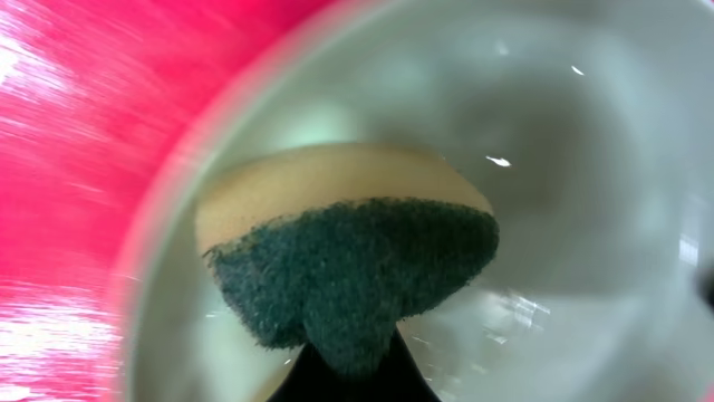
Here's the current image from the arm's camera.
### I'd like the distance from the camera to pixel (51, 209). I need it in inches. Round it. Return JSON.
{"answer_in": 3}

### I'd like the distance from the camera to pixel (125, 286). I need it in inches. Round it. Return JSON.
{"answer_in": 3}

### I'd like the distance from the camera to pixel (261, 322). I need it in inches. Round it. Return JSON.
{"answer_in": 3}

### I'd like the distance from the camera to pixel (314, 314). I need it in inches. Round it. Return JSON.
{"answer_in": 3}

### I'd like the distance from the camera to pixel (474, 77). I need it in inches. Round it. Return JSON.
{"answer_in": 3}

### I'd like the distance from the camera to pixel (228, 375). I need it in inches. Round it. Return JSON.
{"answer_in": 4}

